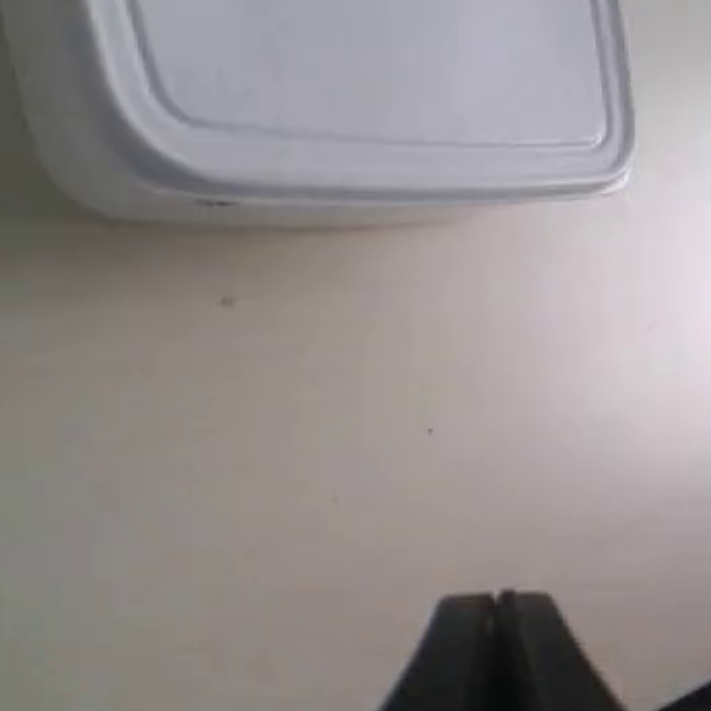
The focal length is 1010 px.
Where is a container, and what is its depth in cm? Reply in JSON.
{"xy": [328, 75], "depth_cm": 26.7}
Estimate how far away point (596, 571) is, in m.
0.401
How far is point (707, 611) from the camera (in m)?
0.442
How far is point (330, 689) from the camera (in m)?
0.318
